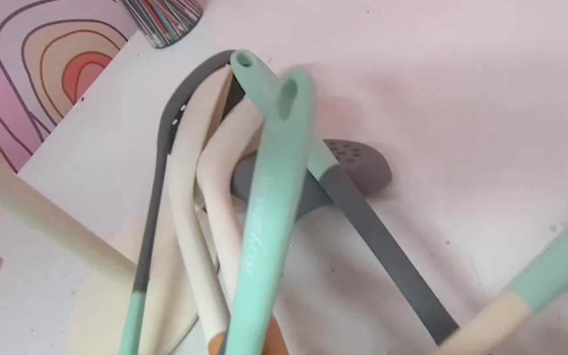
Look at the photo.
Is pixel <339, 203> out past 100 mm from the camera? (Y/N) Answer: Y
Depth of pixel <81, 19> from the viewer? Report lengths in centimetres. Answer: 71.7 cm
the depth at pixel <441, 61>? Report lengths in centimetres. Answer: 33.6 cm
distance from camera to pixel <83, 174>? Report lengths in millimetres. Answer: 521 mm
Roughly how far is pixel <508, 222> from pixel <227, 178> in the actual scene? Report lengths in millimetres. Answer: 165 mm
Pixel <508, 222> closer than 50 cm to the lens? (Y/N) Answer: Y
